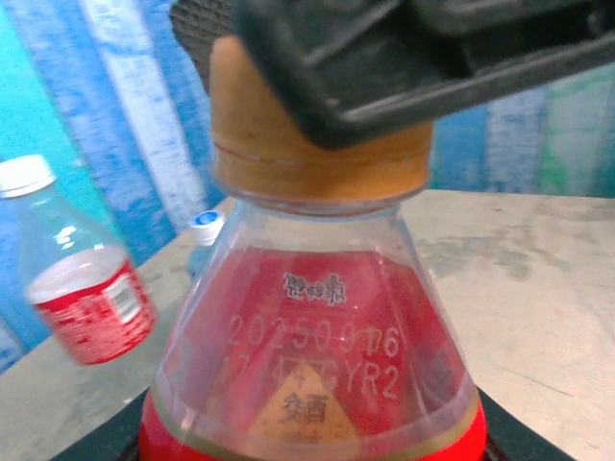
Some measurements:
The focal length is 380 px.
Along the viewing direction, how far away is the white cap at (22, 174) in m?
~0.231 m.
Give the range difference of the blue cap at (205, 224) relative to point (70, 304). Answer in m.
~0.078 m.
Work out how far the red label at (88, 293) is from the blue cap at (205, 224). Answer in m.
~0.110 m.
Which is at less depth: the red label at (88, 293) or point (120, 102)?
The red label at (88, 293).
